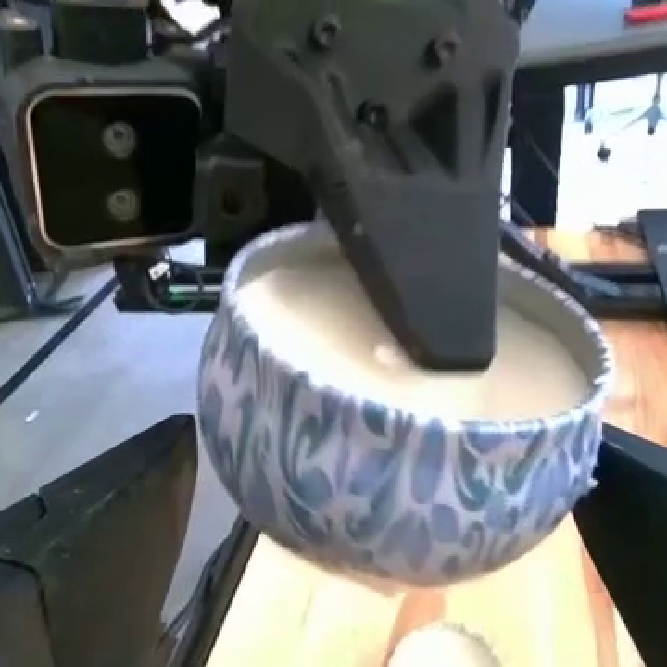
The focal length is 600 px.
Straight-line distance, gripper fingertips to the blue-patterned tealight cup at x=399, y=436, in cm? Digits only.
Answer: 3.4
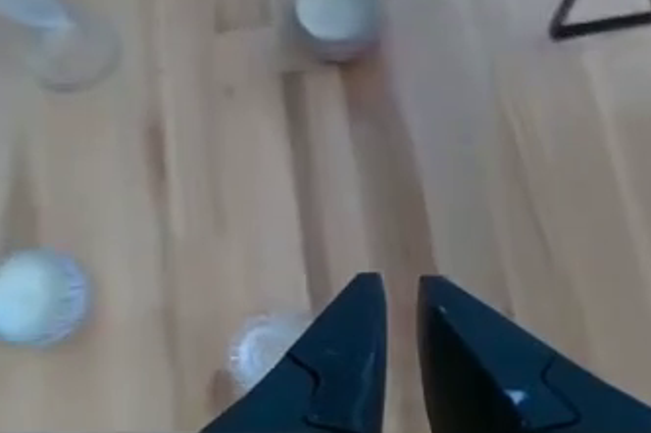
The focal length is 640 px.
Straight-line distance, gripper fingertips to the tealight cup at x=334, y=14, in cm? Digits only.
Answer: 36.7
